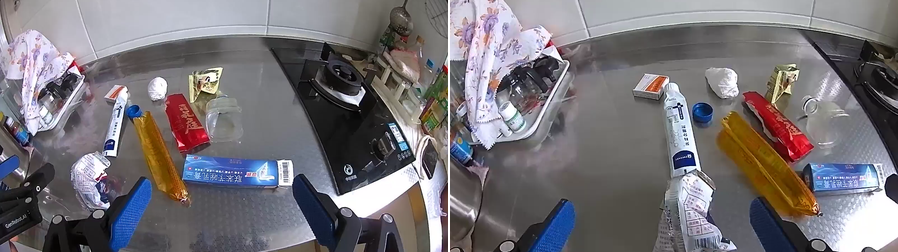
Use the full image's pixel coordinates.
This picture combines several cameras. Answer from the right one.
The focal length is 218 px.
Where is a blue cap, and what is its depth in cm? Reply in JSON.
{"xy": [703, 112], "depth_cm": 33.8}
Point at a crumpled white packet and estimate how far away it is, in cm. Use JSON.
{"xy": [690, 220], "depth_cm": 18.4}
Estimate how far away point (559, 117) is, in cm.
38.6
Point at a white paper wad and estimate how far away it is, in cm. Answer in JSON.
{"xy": [722, 81], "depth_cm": 33.9}
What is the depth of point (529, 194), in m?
0.29
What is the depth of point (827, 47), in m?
0.45
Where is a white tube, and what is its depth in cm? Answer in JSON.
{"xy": [680, 132], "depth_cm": 30.8}
